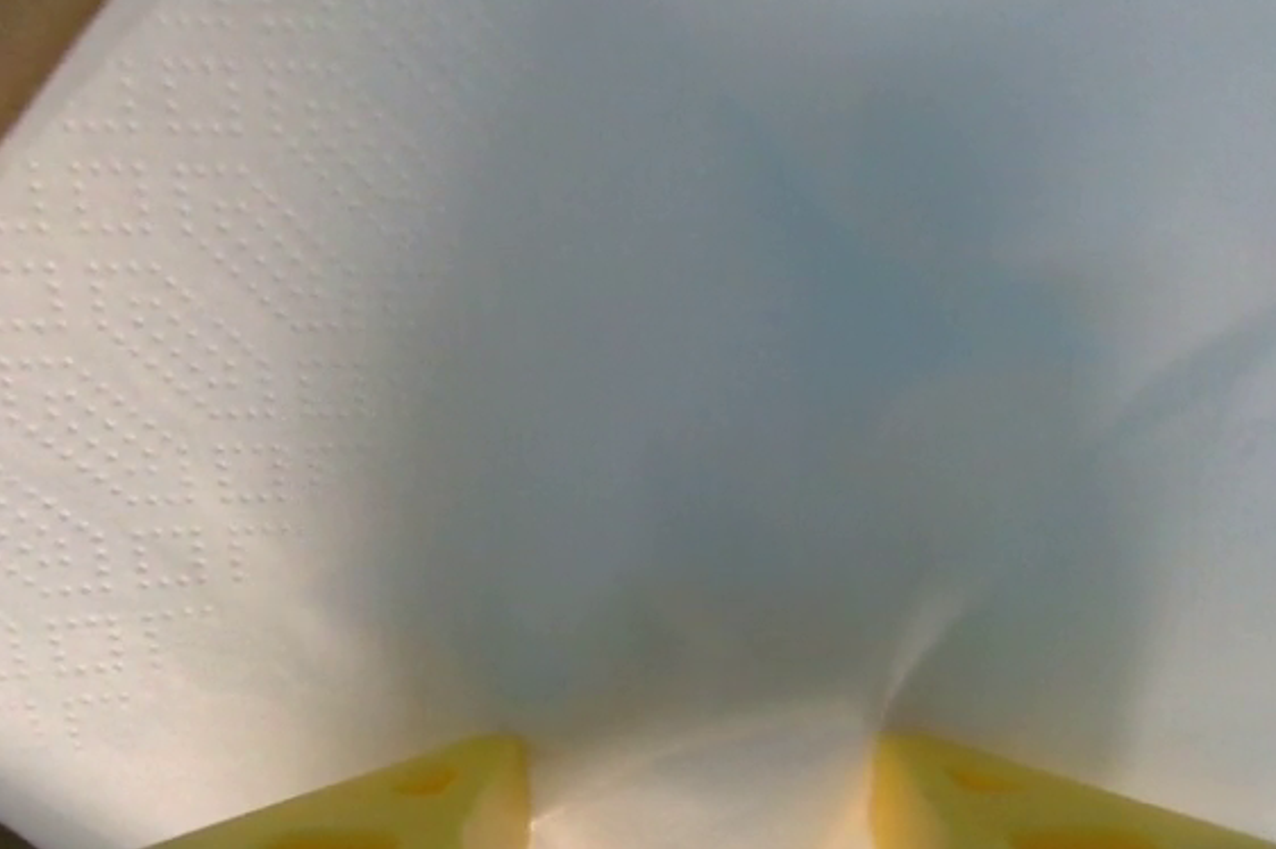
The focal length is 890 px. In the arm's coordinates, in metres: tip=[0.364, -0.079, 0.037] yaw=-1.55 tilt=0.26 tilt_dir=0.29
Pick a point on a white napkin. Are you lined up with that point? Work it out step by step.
White napkin: at (704, 350)
Where the gripper would land: (697, 779)
Error right in the picture ~ 0.001 m
Error up in the picture ~ 0.046 m
Picture right, in the arm's axes = (cos(yaw), sin(yaw)) = (cos(-1.55), sin(-1.55)) = (0.021, -1.000)
Picture up, in the arm's axes = (-sin(yaw), cos(yaw)) = (1.000, 0.021)
Move = error right * picture right + error up * picture up = 0.001 * (0.021, -1.000) + 0.046 * (1.000, 0.021) = (0.046, 0.000) m
Goal = tip + move = (0.364, -0.079) + (0.046, 0.000) = (0.410, -0.079) m
Distance to move = sqrt(0.046**2 + 0.000**2) = 0.046 m
Lined up (within 0.02 m)? 0.046 >= 0.02, so no
